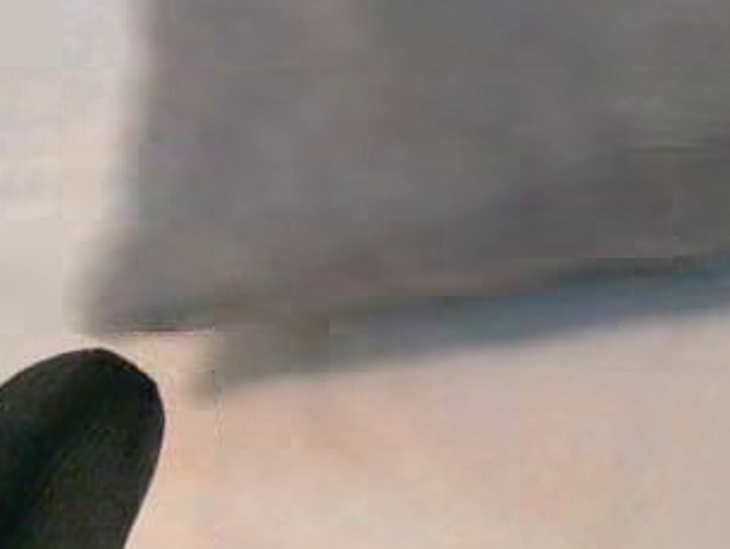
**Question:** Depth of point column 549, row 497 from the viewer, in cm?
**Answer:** 21.0 centimeters

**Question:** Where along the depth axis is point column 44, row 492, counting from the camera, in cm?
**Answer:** 7.4 centimeters

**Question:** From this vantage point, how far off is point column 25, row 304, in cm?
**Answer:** 33.4 centimeters

